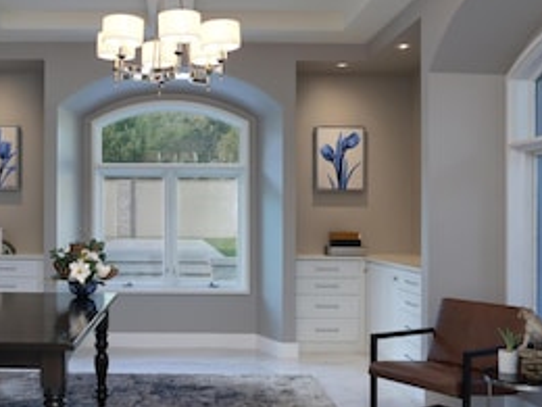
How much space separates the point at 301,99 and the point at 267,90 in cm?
81

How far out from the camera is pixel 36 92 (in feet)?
20.3

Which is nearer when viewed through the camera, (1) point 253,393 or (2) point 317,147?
(1) point 253,393

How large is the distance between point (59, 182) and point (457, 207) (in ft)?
10.4

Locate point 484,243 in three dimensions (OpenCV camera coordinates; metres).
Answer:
(1.31, 0.25, 4.56)

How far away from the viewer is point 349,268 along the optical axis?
248 inches

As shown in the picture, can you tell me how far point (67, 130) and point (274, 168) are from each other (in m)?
1.88

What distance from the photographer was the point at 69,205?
5.98 metres

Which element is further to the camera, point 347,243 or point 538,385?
point 347,243

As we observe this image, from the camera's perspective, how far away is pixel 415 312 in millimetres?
5169

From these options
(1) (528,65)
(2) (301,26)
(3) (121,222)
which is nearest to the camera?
(1) (528,65)

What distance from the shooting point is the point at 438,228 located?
14.8 feet

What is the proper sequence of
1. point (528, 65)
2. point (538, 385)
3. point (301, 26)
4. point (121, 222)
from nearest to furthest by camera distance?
point (538, 385), point (528, 65), point (301, 26), point (121, 222)

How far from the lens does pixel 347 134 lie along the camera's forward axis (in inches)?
260

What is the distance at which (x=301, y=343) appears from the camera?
6218mm

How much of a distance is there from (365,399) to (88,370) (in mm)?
2094

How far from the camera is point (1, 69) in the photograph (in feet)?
19.9

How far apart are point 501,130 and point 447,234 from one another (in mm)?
733

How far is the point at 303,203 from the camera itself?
21.6 feet

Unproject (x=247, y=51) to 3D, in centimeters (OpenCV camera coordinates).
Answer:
(-23, -128, 581)

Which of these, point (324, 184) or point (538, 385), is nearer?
point (538, 385)

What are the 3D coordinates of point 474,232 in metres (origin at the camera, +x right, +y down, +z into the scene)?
(1.25, 0.19, 4.55)

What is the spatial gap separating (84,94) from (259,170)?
1813 mm
